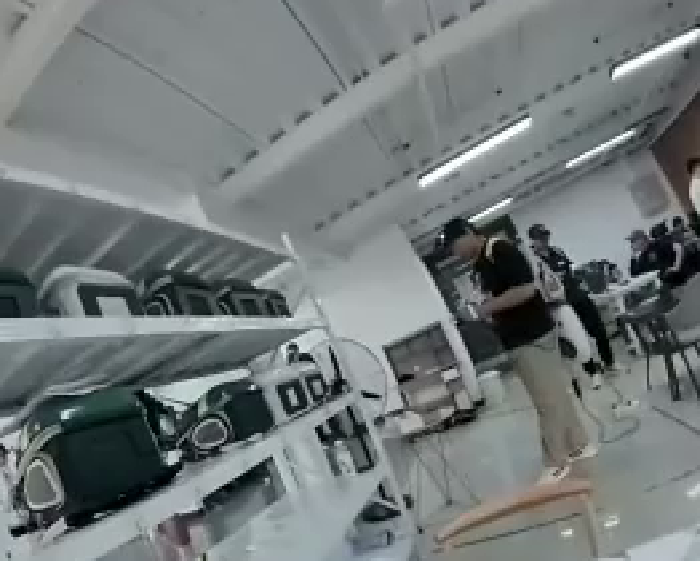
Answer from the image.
What's the distance from my viewpoint to the point at <359, 484>?
A. 1.8 metres B. 5.7 metres C. 3.2 metres D. 1.0 metres
Answer: A
The point at <439, 116> is how far from the camera?
A. 1.3 metres B. 2.3 metres C. 7.1 metres D. 4.0 metres
Answer: D
For this image, is the camera closer to the point at <233, 124> or not, when compared with the point at <257, 399>?
A. Yes B. No
Answer: B
Find the distance between the point at <281, 508> and the camera.
A. 1.8 metres B. 1.0 metres
Answer: A
In this picture, how far from the camera is the point at <188, 431>?
A. 0.7 metres B. 1.3 metres
Answer: B
